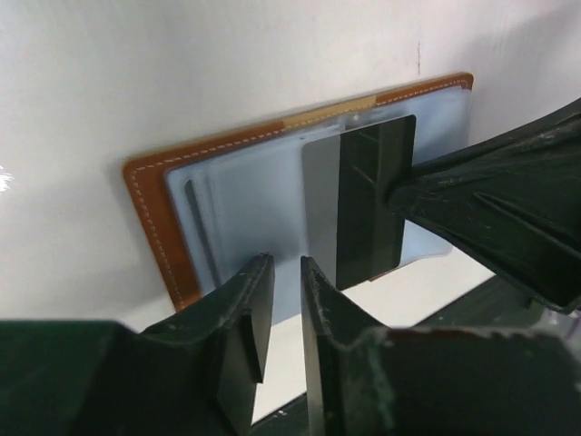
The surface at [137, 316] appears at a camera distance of 0.146 meters.
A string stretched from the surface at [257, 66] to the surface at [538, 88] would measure 0.170 meters.
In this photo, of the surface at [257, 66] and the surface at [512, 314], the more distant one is the surface at [512, 314].
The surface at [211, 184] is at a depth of 0.126 meters.
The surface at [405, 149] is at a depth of 0.160 meters.
